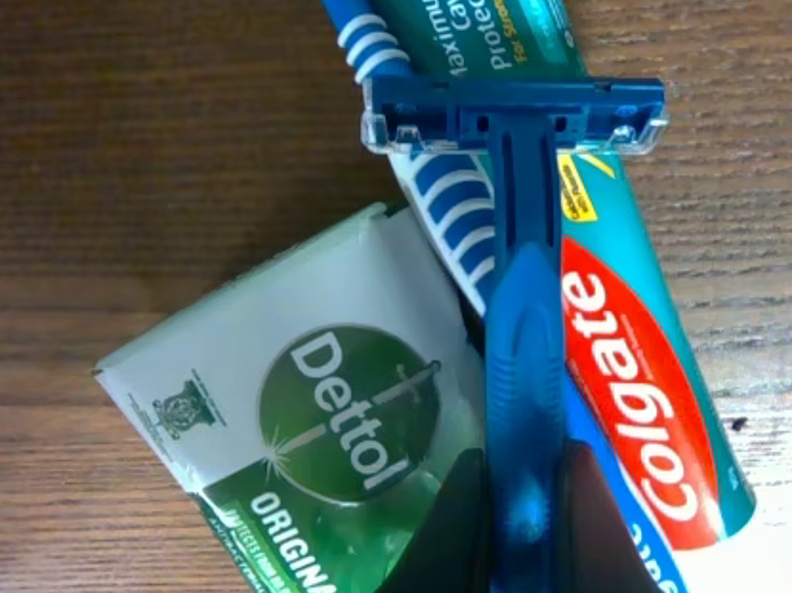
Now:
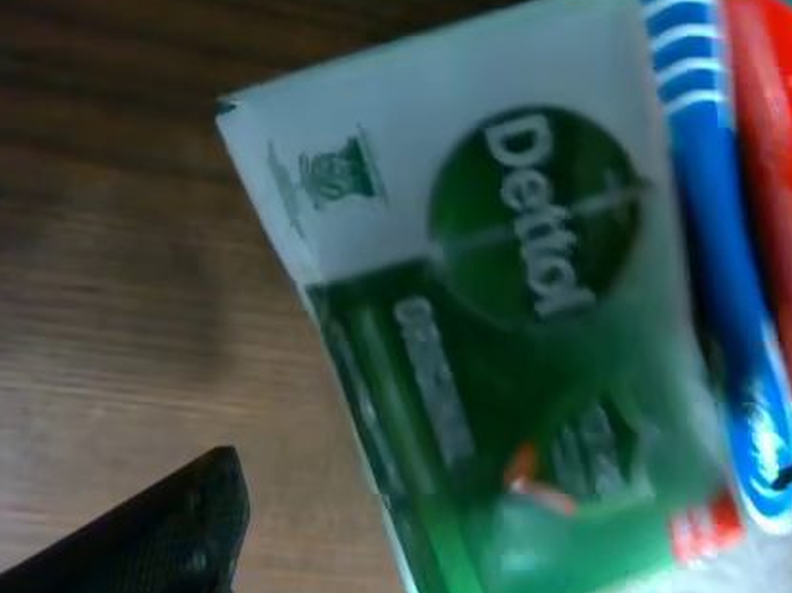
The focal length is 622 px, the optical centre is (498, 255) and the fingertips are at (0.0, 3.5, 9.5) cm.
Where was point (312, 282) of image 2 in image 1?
[191, 490]
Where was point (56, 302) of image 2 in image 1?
[43, 516]
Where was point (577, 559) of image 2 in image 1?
out of view
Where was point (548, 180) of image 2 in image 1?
[349, 382]
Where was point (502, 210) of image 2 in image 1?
[318, 413]
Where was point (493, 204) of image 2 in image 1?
[310, 410]
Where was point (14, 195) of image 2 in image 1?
out of view
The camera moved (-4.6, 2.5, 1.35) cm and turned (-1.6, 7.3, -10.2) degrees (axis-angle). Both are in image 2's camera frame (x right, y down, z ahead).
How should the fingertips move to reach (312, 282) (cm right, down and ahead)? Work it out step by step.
Same point in image 1: (191, 490)
Lens distortion: small
Corrected for the turn = (191, 490) rotated by (1.6, -7.3, 10.2) degrees = (50, 419)
Shift in x = 50 - 312 = -262 px
Pixels from centre = 50 - 498 = -448 px
Depth = (focal length * move right - pixels from centre * move ahead) / shift = (622 * (-4.6) - (-448) * 1.35) / (-262) = (-2861.2 - (-604.8)) / (-262) = -2256.4 / (-262) = 8.6 cm
Right of the camera = (x - centre x) * depth / focal length = (312 - 498) * 8.6 / 622 = -2.6 cm
Down from the camera = (y - centre y) * depth / focal length = (282 - 255) * 8.6 / 622 = 0.4 cm
Offset = (right, down, depth) - fingertips = (-2.6, 0.4, 8.6) - (0.0, 3.5, 9.5) = (-2.6, -3.1, -0.9) cm
Is that point where the fingertips would close? no
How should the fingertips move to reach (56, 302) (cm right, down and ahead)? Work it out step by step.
Same point in image 1: (43, 516)
Lens distortion: small
Corrected for the turn = (43, 516) rotated by (1.6, -7.3, 10.2) degrees = (-130, 424)
Shift in x = -130 - 56 = -186 px
Pixels from centre = -130 - 498 = -628 px
Depth = (focal length * move right - pixels from centre * move ahead) / shift = (622 * (-4.6) - (-628) * 1.35) / (-186) = (-2861.2 - (-847.8)) / (-186) = -2013.4 / (-186) = 10.8 cm
Right of the camera = (x - centre x) * depth / focal length = (56 - 498) * 10.8 / 622 = -7.7 cm
Down from the camera = (y - centre y) * depth / focal length = (302 - 255) * 10.8 / 622 = 0.8 cm
Offset = (right, down, depth) - fingertips = (-7.7, 0.8, 10.8) - (0.0, 3.5, 9.5) = (-7.7, -2.7, 1.3) cm
Is that point where the fingertips would close? no
